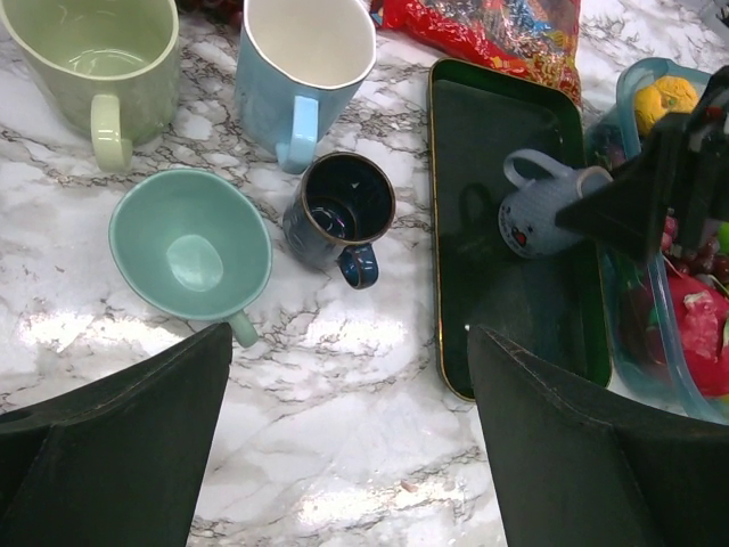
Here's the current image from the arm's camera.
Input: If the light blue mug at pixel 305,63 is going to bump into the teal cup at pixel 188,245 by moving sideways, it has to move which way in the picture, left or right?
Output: left
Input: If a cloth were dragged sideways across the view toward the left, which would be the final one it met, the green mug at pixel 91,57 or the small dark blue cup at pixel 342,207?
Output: the green mug
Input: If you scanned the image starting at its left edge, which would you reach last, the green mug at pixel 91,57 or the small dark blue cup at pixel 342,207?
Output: the small dark blue cup
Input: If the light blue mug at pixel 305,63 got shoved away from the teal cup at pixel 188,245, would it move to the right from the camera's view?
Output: yes
